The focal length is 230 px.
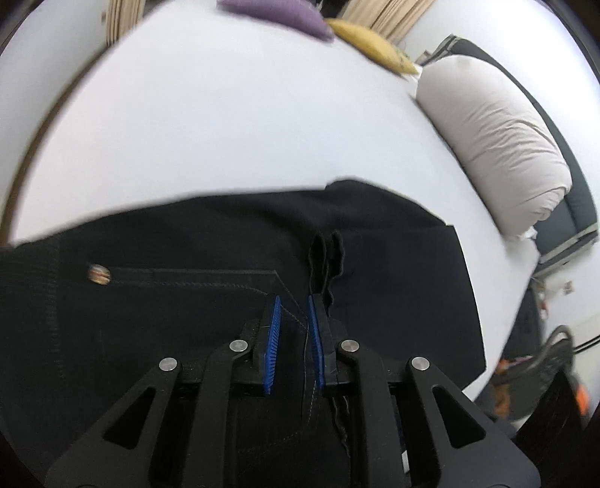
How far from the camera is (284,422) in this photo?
12.0 centimetres

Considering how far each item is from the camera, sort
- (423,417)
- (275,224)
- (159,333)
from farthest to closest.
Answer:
(275,224) > (159,333) > (423,417)

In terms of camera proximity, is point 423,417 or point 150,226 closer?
point 423,417

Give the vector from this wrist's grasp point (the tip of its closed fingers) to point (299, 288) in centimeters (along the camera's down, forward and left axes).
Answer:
(-0.4, 3.7, -0.4)

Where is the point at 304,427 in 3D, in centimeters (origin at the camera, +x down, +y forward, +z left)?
(12.1, 12.1, -0.6)

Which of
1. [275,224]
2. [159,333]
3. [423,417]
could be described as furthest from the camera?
[275,224]

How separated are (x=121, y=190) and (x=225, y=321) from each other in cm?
13.9

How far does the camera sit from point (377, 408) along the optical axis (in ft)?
0.159

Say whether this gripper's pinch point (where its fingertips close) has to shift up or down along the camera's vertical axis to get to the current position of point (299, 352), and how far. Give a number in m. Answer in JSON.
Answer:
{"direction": "down", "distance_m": 0.035}

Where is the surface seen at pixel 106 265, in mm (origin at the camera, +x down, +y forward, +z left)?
(14, 127, 137)

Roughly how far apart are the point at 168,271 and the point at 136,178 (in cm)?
9.3

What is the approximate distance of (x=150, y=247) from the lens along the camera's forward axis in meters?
0.146

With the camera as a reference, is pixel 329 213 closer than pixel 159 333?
No

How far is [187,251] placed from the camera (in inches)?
6.01

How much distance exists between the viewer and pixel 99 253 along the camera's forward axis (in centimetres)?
12.6

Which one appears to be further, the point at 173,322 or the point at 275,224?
the point at 275,224

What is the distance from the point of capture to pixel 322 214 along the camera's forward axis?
0.658ft

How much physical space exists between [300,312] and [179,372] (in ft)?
0.325

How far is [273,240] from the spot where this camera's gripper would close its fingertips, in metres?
0.063

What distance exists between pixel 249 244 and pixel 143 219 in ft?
0.289

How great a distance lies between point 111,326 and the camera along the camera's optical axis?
0.372 ft

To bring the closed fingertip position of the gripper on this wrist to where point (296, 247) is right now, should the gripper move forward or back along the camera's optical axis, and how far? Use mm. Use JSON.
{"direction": "forward", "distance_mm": 52}

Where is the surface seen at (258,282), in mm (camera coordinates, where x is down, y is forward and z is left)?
(25, 159, 25)

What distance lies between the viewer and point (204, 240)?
15.9cm

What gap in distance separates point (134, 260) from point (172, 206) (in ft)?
0.173

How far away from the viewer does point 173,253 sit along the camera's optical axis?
0.149m
